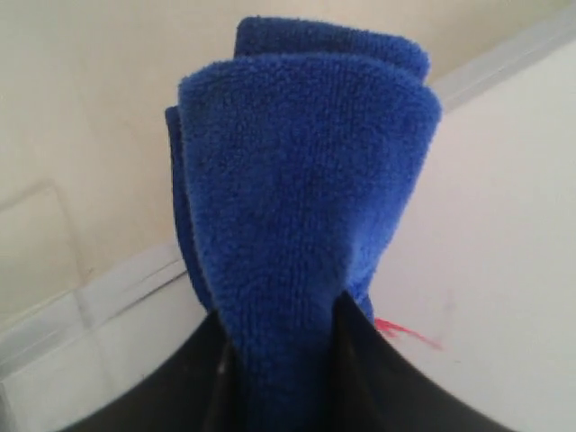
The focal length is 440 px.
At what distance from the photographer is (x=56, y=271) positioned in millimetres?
184

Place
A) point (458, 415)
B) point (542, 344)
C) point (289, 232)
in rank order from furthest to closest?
1. point (542, 344)
2. point (289, 232)
3. point (458, 415)

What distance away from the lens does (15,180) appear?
0.646ft

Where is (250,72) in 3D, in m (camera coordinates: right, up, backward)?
(-0.008, 0.027, -0.095)

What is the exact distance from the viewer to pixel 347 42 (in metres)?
0.106

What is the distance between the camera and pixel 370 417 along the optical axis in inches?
2.50

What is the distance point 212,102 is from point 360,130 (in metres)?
0.033

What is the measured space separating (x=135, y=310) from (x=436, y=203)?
0.128 meters

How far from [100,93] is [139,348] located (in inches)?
4.66

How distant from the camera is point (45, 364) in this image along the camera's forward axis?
169 mm

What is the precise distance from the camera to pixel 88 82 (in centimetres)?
21.2

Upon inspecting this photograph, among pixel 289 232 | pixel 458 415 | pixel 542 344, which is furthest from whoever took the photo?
pixel 542 344

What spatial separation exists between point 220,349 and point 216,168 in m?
0.037

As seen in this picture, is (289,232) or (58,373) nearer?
(289,232)

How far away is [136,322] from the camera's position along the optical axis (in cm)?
17.3

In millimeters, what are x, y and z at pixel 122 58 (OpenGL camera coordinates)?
(-79, 67, -215)

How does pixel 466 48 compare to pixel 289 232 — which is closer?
pixel 289 232

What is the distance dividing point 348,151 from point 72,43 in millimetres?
181

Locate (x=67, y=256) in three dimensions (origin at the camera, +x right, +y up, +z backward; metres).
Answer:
(-0.091, -0.024, -0.186)

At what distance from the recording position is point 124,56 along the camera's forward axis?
0.707 ft

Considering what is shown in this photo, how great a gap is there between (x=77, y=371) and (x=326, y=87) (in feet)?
0.473

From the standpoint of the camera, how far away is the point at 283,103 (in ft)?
0.310
